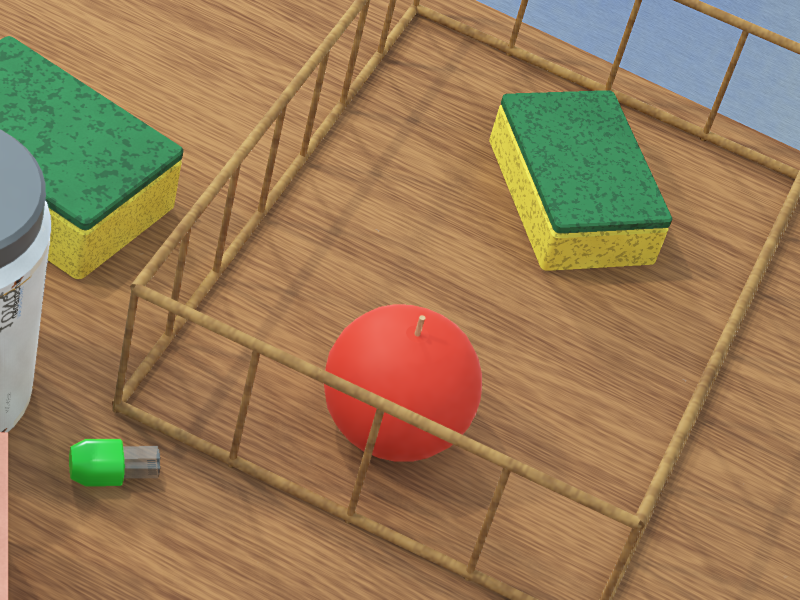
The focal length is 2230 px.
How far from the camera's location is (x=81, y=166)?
98.2 cm

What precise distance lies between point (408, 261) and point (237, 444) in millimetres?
156

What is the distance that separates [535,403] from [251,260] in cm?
14.5

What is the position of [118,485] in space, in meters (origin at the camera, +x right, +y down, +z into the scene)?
(-0.115, 0.076, 0.909)

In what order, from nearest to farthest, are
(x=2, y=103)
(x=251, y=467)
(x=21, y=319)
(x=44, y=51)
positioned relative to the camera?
(x=21, y=319) < (x=251, y=467) < (x=2, y=103) < (x=44, y=51)

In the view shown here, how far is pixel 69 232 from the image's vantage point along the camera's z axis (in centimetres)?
96.8

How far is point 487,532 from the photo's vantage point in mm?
892

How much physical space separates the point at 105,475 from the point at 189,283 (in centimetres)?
12.6

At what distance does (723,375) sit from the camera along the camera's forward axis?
1.025 metres

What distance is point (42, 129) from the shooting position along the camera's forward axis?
0.993 metres

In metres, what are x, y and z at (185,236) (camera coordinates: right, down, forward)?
(-0.089, -0.026, 0.923)

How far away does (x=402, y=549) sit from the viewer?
92.0 cm

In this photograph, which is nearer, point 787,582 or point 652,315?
point 787,582

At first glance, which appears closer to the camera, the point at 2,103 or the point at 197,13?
the point at 2,103

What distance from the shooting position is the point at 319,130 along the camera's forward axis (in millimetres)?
1077

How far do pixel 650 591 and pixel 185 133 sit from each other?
1.046 ft

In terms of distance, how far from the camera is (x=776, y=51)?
8.208ft

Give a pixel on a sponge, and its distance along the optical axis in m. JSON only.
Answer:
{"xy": [579, 180], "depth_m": 1.049}
